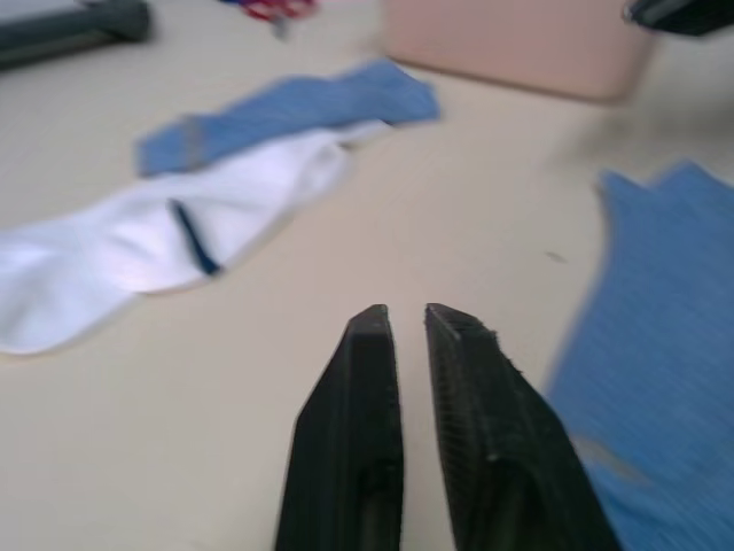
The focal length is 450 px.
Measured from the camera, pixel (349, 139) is 11.3 inches away.
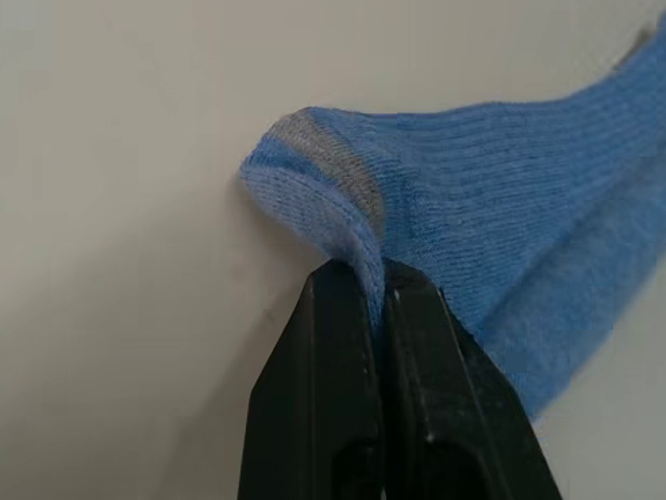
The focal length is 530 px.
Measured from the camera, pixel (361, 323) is 2.8 inches away.
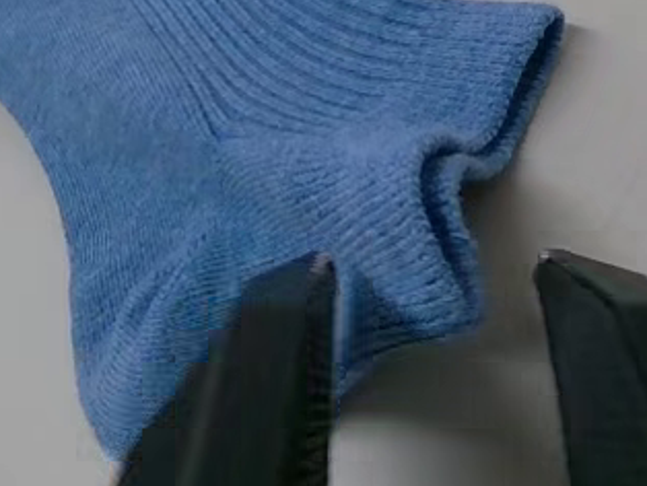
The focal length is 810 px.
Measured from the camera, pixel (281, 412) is 2.6 inches away.
